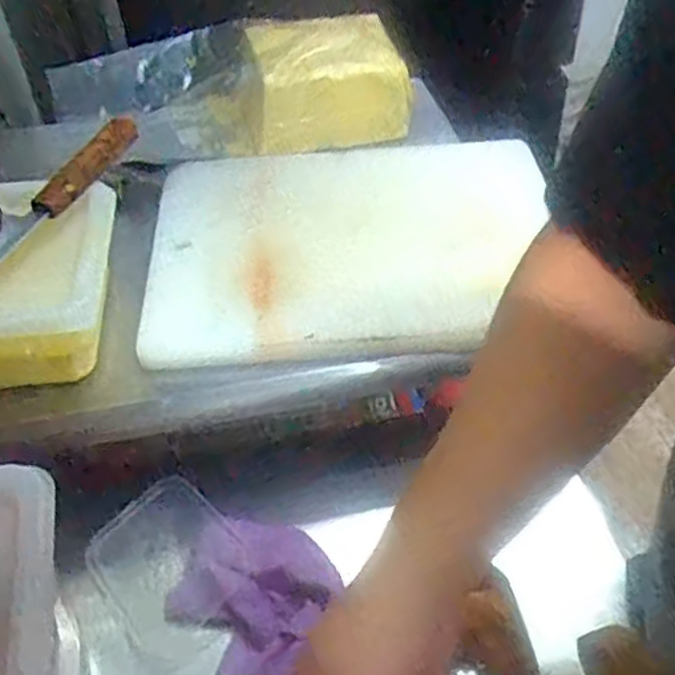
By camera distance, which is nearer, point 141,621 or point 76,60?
point 141,621

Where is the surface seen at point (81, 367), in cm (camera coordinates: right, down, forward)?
(-20.6, 2.4, 61.7)

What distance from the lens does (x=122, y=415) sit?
0.622 metres

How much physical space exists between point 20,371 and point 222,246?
0.241 m

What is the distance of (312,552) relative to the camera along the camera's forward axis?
639 mm

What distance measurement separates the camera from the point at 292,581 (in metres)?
0.622

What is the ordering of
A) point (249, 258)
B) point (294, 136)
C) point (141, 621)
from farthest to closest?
point (294, 136), point (249, 258), point (141, 621)

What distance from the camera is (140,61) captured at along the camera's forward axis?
0.889m

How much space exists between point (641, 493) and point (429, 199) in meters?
0.371

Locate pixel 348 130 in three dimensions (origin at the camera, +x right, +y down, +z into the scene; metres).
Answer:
(0.013, -0.231, 0.856)

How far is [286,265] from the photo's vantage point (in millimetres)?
757

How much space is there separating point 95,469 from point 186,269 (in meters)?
0.202

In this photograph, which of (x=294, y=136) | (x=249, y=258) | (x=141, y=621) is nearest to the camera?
(x=141, y=621)

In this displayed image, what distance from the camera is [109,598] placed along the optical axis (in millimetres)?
632

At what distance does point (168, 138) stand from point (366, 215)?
0.790 ft

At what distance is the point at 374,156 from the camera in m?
0.862

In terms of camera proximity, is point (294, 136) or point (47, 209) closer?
point (47, 209)

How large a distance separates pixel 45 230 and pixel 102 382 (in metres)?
0.131

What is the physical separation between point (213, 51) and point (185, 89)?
55mm

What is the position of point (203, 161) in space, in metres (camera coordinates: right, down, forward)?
(-0.148, -0.196, 0.849)

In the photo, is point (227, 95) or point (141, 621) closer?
point (141, 621)

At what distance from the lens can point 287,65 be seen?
2.735ft

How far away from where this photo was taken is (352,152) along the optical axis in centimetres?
86.0
